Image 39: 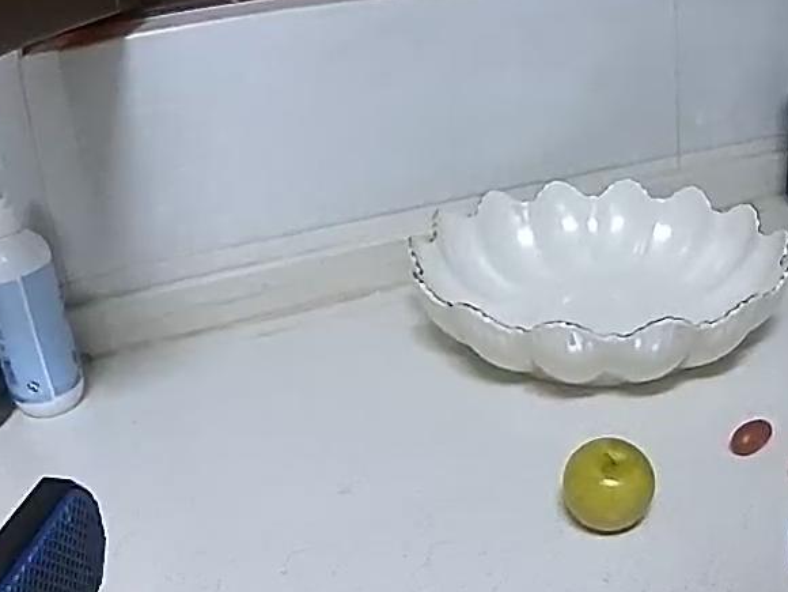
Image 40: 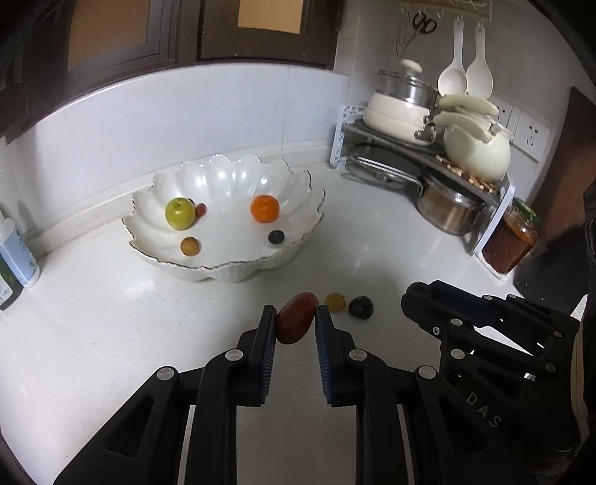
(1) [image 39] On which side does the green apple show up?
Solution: right
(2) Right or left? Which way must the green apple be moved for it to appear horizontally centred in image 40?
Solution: right
